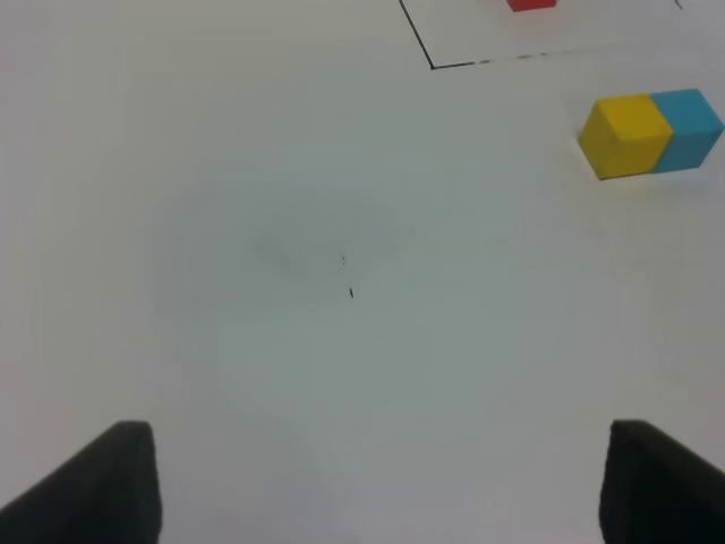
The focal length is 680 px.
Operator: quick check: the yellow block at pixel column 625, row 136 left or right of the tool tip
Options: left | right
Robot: right
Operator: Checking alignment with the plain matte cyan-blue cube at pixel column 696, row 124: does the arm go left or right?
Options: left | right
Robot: right
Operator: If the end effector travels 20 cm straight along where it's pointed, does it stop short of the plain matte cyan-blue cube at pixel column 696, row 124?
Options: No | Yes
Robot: Yes
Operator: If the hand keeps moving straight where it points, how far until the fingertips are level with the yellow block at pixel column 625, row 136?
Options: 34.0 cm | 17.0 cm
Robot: 34.0 cm
